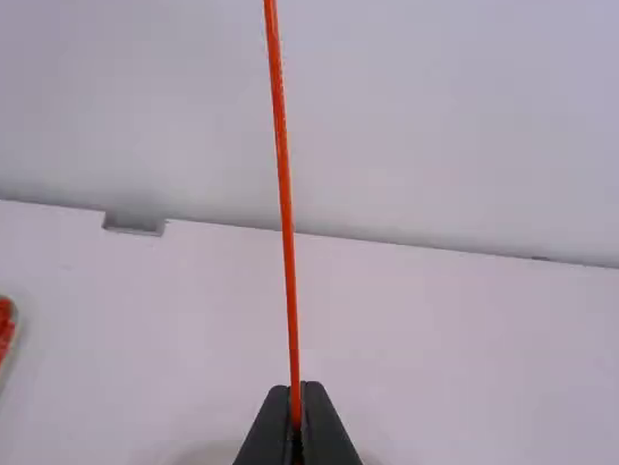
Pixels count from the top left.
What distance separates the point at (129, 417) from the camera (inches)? About 13.6 inches.
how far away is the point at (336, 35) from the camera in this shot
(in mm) About 422 millimetres.
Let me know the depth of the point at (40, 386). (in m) About 0.345 metres.
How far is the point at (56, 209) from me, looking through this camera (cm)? About 48.5 centimetres.
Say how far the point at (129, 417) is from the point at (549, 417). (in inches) About 16.0 inches.
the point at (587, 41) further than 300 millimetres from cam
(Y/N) Y.
